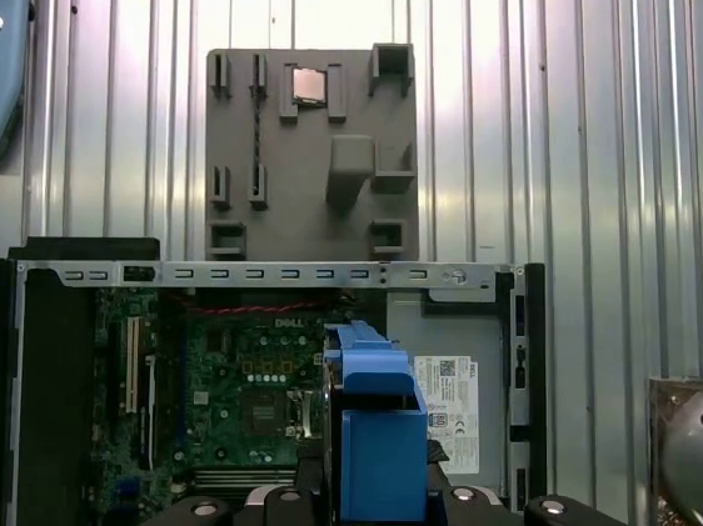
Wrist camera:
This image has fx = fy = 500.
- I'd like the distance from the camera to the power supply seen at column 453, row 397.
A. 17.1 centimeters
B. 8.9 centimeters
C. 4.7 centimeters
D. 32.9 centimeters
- D
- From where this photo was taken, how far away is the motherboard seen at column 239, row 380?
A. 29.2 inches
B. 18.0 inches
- B
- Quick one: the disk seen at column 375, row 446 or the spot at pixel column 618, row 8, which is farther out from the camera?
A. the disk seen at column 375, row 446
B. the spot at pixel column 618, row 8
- B
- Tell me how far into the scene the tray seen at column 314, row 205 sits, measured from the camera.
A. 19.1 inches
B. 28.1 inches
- A
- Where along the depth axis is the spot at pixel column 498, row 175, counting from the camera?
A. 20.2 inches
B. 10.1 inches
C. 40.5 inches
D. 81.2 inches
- A
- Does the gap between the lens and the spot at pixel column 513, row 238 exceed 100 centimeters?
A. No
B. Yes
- A
